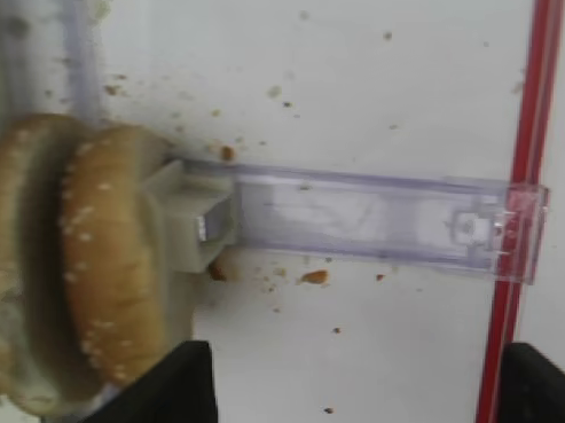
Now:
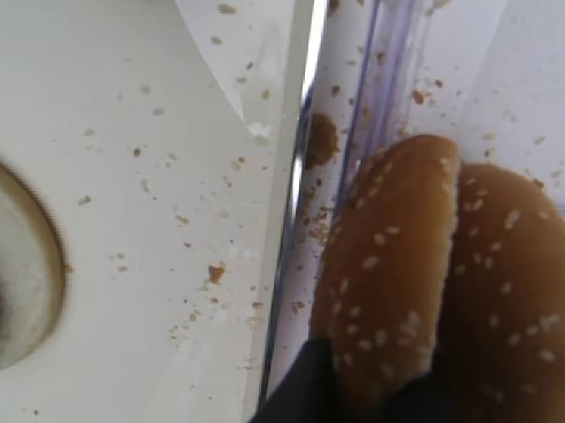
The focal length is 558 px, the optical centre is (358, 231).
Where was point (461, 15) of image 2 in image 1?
[121, 21]
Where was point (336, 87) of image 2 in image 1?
[48, 91]
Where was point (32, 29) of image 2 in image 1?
out of view
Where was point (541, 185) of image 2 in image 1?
[230, 150]
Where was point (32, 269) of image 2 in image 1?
out of view
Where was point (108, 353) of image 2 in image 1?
out of view
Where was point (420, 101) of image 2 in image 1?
[112, 93]
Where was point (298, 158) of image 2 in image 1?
hidden
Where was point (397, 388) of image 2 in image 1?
on the gripper
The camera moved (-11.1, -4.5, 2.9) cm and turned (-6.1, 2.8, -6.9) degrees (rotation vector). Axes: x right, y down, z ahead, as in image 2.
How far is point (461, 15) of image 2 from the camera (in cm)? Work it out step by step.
Match in image 1: (121, 21)
Lens distortion: small
Corrected for the turn = (121, 21) rotated by (6.1, -2.8, 6.9) degrees = (108, -87)
Parallax in x = 108 − 461 = -353 px
Pixels from centre = 108 − 358 = -250 px
Depth = (focal length × move right − pixels from centre × move ahead) ÷ parallax = (558 × (-11.1) − (-250) × 2.9) ÷ (-353) = (-6193.8 − (-725)) ÷ (-353) = -5468.8 ÷ (-353) = 15.5 cm
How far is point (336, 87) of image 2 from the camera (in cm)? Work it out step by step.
Match in image 1: (48, 91)
Lens distortion: small
Corrected for the turn = (48, 91) rotated by (6.1, -2.8, 6.9) degrees = (23, -20)
Parallax in x = 23 − 336 = -313 px
Pixels from centre = 23 − 358 = -335 px
Depth = (focal length × move right − pixels from centre × move ahead) ÷ parallax = (558 × (-11.1) − (-335) × 2.9) ÷ (-313) = (-6193.8 − (-971.5)) ÷ (-313) = -5222.3 ÷ (-313) = 16.7 cm
